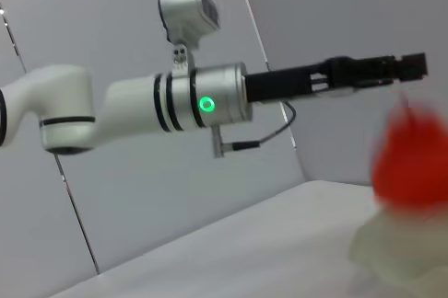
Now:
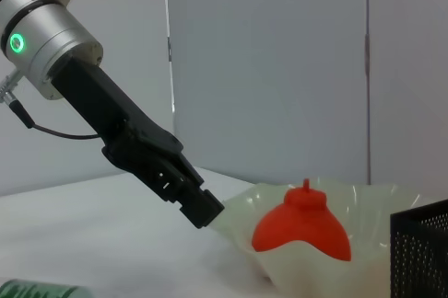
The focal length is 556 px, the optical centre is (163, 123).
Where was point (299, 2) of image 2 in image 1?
[391, 1]
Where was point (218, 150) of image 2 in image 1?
[345, 161]
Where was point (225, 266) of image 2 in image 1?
[382, 292]
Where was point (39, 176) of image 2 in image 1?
[178, 224]
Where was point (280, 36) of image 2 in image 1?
[380, 38]
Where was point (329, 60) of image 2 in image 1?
[439, 52]
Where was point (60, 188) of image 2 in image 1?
[200, 232]
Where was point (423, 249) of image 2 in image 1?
out of view
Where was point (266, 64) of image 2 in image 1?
hidden
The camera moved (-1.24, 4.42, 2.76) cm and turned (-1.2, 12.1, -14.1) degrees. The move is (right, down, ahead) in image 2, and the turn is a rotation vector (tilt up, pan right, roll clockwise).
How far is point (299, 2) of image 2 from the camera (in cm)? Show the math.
Same point in image 1: (391, 1)
Lens distortion: small
Corrected for the turn = (391, 1) rotated by (1.2, -12.1, 14.1) degrees = (287, 39)
Parallax in y = 39 − 2 = 37 px
Pixels from centre = 39 − 123 = -84 px
Depth = (focal length × move down − pixels from centre × move ahead) / parallax = (556 × 4.42 − (-84) × 2.76) / 37 = (2457.52 − (-231.84)) / 37 = 2689.36 / 37 = 72.7 cm
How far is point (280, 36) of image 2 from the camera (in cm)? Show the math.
Same point in image 1: (380, 38)
Lens distortion: small
Corrected for the turn = (380, 38) rotated by (1.2, -12.1, 14.1) degrees = (269, 70)
Parallax in y = 70 − 36 = 34 px
Pixels from centre = 70 − 123 = -53 px
Depth = (focal length × move down − pixels from centre × move ahead) / parallax = (556 × 4.42 − (-53) × 2.76) / 34 = (2457.52 − (-146.28)) / 34 = 2603.8 / 34 = 76.6 cm
